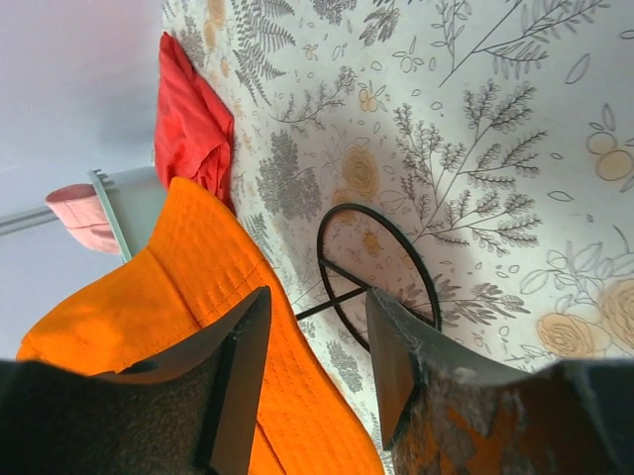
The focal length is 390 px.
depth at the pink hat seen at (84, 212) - 54.1 centimetres
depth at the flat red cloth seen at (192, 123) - 44.4 centimetres
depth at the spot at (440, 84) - 19.7 centimetres
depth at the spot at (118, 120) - 68.0 centimetres
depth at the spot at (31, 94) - 52.9 centimetres
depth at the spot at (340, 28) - 24.2 centimetres
